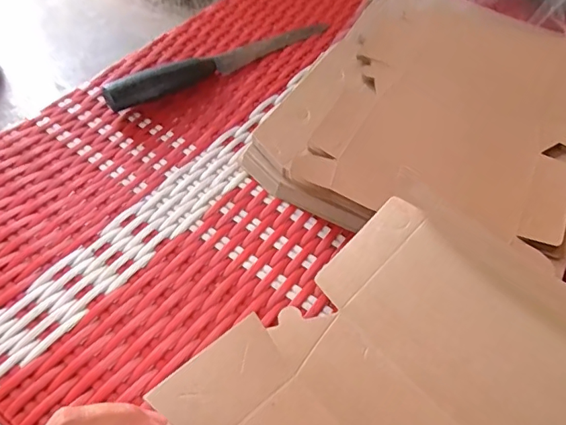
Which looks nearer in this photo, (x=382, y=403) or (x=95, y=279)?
(x=382, y=403)

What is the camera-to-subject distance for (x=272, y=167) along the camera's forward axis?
0.402 metres

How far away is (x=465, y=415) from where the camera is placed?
290 mm

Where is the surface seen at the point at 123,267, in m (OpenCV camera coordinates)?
(-0.113, 0.039, 0.352)

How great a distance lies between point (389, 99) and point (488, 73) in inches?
4.16

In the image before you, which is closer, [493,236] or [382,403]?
[382,403]

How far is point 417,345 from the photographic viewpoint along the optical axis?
31.1cm

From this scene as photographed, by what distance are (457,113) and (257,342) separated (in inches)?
10.39

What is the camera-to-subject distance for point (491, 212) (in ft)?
1.213

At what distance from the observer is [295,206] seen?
397mm

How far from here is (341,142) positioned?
39.9 cm

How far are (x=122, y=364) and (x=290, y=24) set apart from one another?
40.3cm

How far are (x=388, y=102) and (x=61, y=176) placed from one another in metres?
0.282

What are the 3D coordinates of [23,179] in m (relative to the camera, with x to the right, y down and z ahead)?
(-0.206, -0.026, 0.394)

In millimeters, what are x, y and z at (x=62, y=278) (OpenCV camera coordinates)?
(-152, 46, 343)

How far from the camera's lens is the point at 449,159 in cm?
40.3

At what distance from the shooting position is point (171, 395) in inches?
11.78

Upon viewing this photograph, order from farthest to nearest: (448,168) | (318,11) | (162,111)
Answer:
(318,11), (162,111), (448,168)

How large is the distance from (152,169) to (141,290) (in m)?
0.114

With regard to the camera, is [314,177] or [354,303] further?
[314,177]

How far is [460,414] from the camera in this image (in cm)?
29.1

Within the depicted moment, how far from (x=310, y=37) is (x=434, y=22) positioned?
0.426ft

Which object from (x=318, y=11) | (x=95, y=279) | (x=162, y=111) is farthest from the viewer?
(x=318, y=11)
